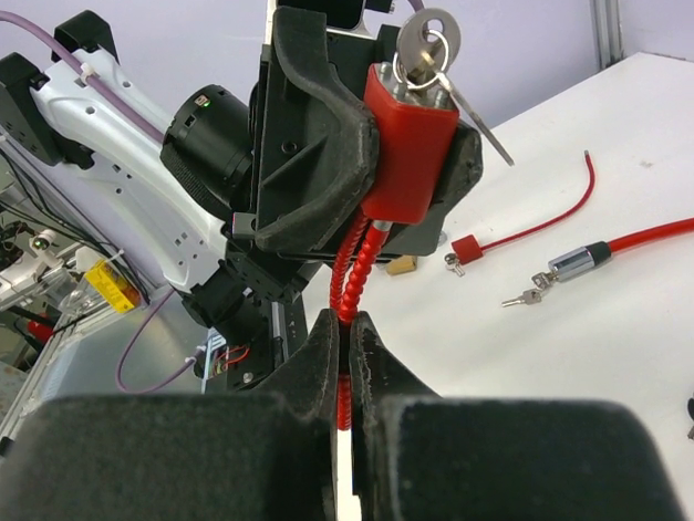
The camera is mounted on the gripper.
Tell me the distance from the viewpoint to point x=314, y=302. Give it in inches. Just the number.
25.5

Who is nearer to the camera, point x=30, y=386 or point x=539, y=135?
point x=539, y=135

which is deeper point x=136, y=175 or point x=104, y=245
point x=104, y=245

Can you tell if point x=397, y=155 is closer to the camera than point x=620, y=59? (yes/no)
Yes

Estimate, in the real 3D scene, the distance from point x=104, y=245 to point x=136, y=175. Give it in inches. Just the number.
23.4

